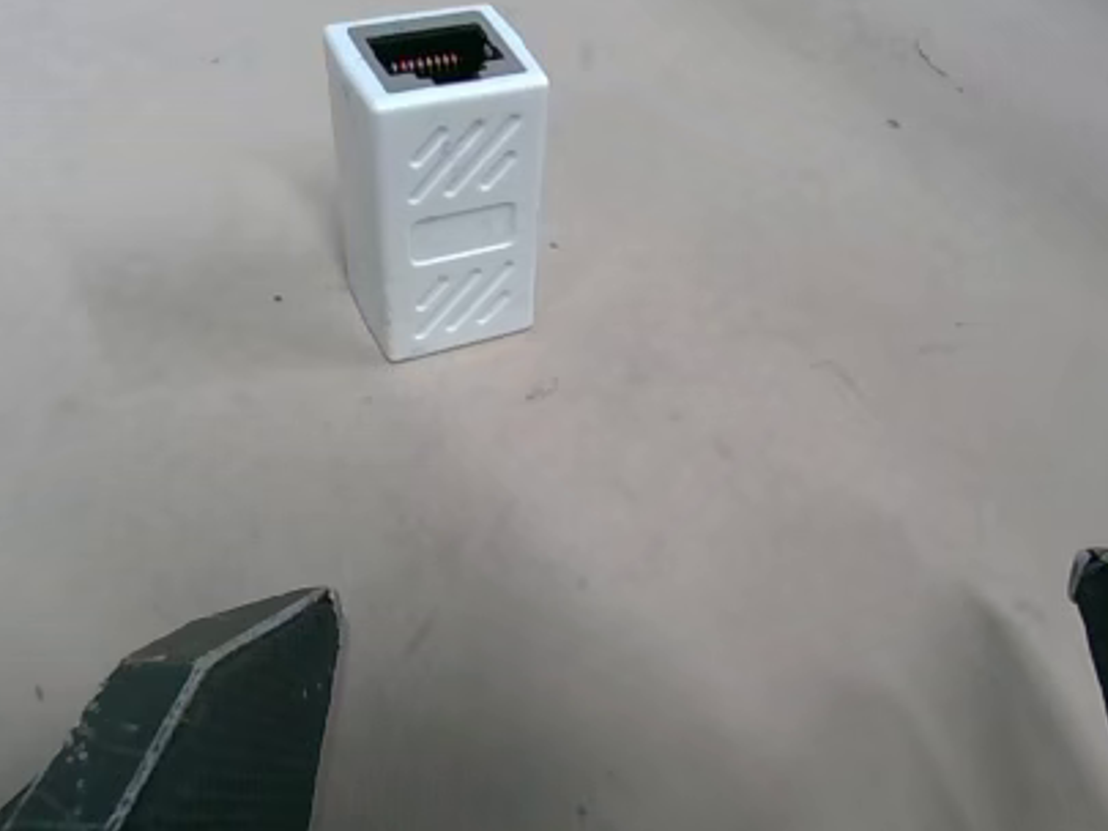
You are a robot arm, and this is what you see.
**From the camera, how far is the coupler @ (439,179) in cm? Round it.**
12

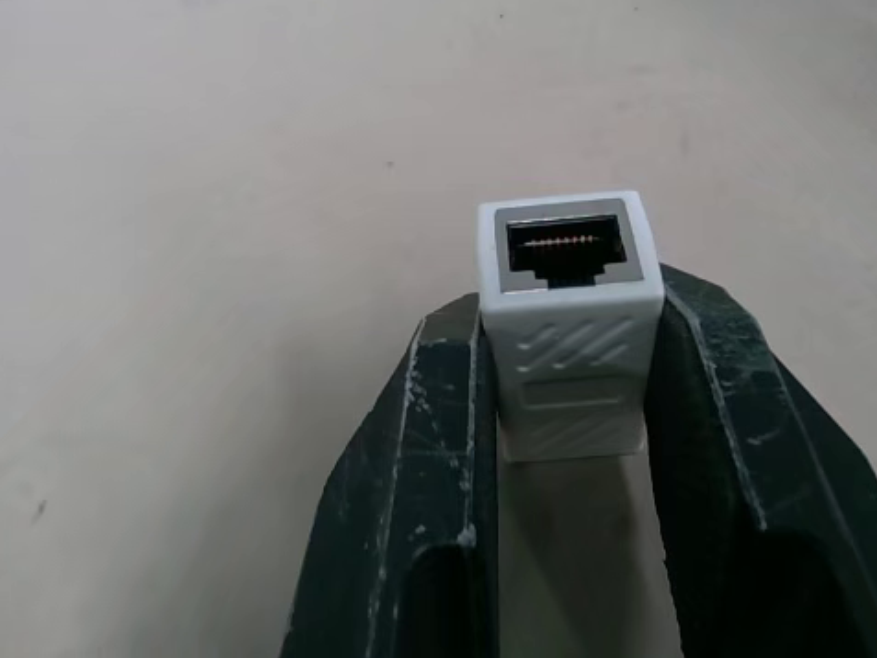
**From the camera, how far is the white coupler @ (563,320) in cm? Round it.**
8

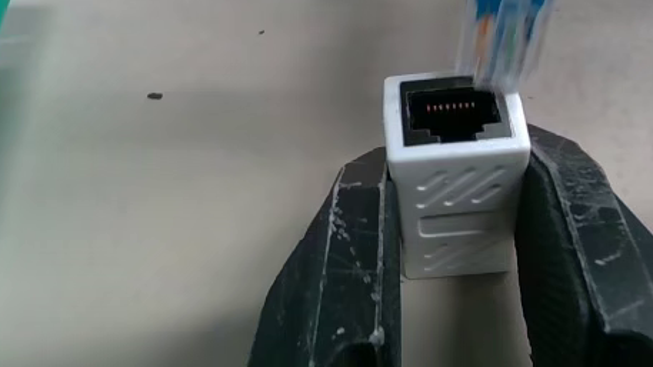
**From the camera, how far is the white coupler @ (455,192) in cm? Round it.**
8

